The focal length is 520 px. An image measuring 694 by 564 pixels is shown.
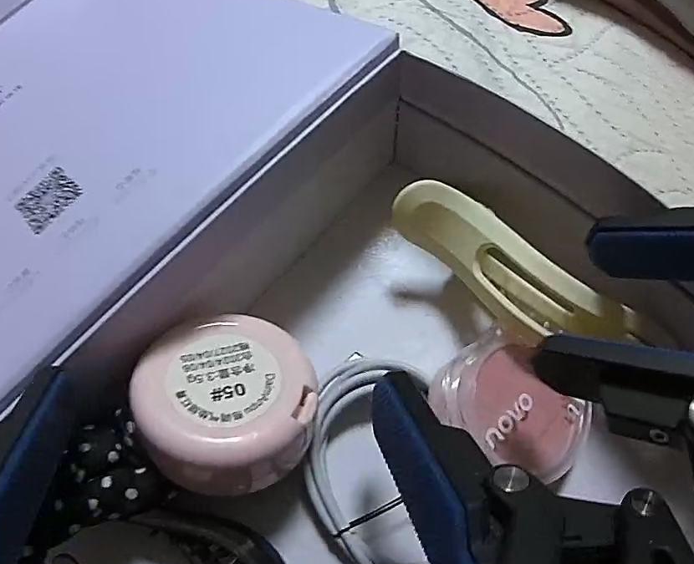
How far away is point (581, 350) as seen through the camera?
0.108m

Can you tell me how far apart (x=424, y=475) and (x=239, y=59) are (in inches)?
5.15

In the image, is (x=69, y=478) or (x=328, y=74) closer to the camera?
(x=69, y=478)

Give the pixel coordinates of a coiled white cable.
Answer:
[354,469]

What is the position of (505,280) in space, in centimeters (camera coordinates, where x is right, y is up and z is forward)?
(4.8, 0.0, 14.8)

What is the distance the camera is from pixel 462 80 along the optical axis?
0.144 m

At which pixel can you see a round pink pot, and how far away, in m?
(225,401), 0.121 m

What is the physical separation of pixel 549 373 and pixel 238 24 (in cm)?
14.8

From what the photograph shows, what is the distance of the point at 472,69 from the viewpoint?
219 mm

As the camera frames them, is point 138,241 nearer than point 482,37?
Yes

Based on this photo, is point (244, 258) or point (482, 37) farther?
point (482, 37)

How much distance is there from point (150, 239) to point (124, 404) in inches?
2.04

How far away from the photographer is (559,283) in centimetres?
14.1

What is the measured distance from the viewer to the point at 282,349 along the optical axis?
13.6cm

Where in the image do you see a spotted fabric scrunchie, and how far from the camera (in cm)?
[100, 476], 11.6 cm

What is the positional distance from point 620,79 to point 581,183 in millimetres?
133

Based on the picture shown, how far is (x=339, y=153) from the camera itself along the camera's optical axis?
154mm

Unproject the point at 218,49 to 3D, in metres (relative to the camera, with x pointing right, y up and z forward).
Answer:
(-0.040, 0.077, 0.154)

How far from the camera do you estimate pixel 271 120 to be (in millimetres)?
134

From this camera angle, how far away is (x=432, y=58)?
0.219 meters
